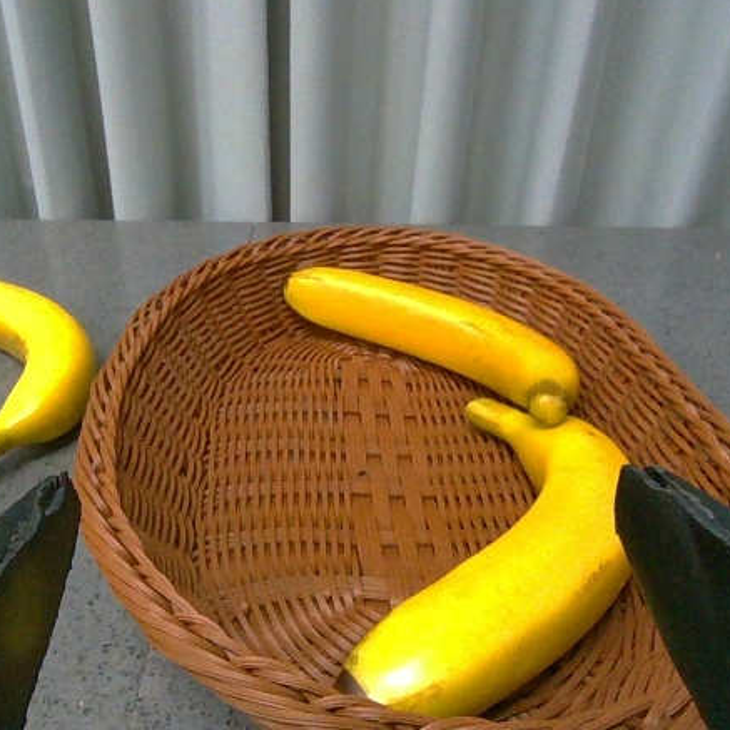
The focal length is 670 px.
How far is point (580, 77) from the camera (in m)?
0.562
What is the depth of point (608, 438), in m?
0.311
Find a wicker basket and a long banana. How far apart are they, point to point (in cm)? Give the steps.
Wicker basket: pixel (281, 475), depth ≈ 31.9 cm
Long banana: pixel (430, 324), depth ≈ 37.2 cm
Offset in the image plane ≈ 11.1 cm
Depth offset = 37.2 − 31.9 = 5.3 cm
Distance = √(offset in the image plane² + depth offset²) = √(11.1² + 5.3²) = 12.3 cm
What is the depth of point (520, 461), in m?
0.327
